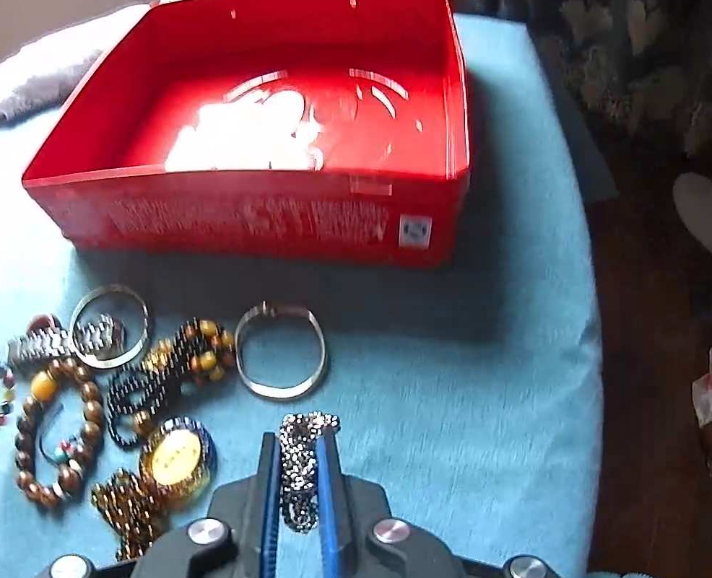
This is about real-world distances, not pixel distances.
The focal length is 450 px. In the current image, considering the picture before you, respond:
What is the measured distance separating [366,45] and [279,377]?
289 mm

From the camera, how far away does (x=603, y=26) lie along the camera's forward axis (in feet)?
2.427

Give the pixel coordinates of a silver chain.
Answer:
(305,470)

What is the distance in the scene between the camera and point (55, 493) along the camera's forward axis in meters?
0.168

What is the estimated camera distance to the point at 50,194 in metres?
0.203

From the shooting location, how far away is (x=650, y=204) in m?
0.906

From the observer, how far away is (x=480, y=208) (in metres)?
0.247

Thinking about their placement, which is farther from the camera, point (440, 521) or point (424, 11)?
point (424, 11)

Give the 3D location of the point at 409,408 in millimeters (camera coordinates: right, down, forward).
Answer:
(25, 53, 195)

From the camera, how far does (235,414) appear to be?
0.647 ft

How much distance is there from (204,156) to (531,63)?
0.271 m

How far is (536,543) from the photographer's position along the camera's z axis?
0.524ft

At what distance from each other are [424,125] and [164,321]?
0.684 feet

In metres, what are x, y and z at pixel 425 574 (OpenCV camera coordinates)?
(0.013, 0.048, 0.064)

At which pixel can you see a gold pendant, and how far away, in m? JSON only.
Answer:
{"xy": [178, 455], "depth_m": 0.180}

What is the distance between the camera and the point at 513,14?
0.739 metres

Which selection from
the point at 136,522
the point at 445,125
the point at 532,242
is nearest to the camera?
the point at 136,522

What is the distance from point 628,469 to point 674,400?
179 mm
